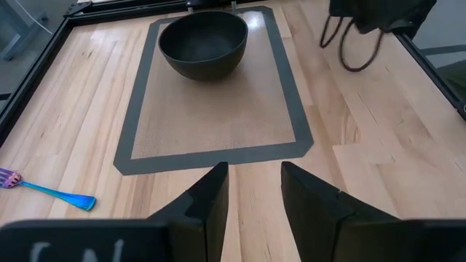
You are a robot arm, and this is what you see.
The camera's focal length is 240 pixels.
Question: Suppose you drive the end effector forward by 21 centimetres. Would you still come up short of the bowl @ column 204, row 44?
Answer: Yes

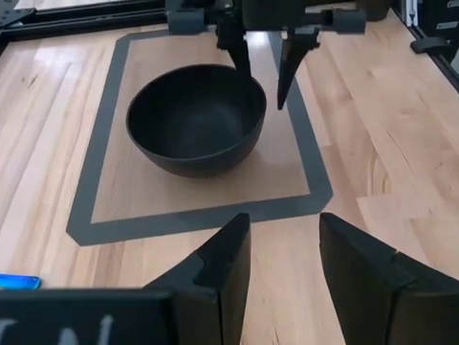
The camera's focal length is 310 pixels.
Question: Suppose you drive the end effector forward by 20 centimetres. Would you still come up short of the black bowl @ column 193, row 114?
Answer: Yes

